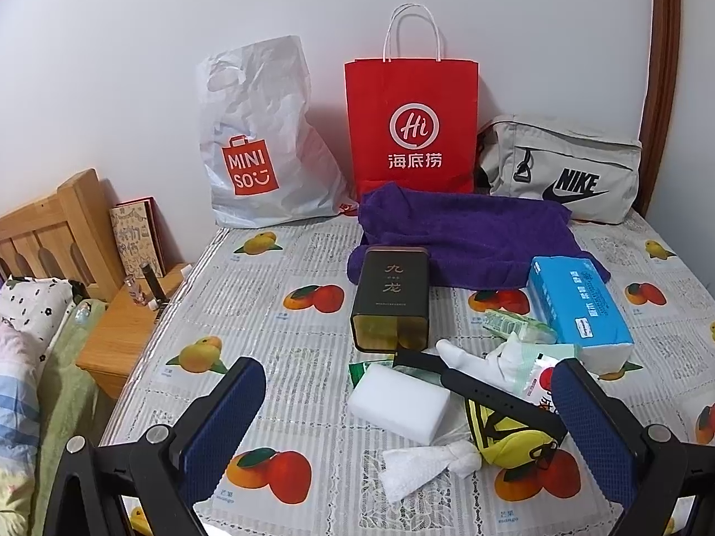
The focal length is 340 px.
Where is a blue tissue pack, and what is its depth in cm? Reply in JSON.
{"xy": [579, 305], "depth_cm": 34.7}
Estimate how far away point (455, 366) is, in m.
0.327
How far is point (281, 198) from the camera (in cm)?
53.5
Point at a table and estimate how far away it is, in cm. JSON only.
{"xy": [315, 266], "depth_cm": 49.9}
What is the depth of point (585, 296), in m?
0.358
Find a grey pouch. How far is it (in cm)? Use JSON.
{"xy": [565, 166], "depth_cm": 57.4}
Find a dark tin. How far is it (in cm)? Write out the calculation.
Position in the image: (390, 305)
Edges: (354, 299), (428, 301)
Apparent span = sqrt((428 - 354)^2 + (301 - 299)^2) = 74 px
Physical span ≈ 7.8 cm
Depth = focal length * physical span / apparent span = 340 * 7.8 / 74 = 35.8 cm
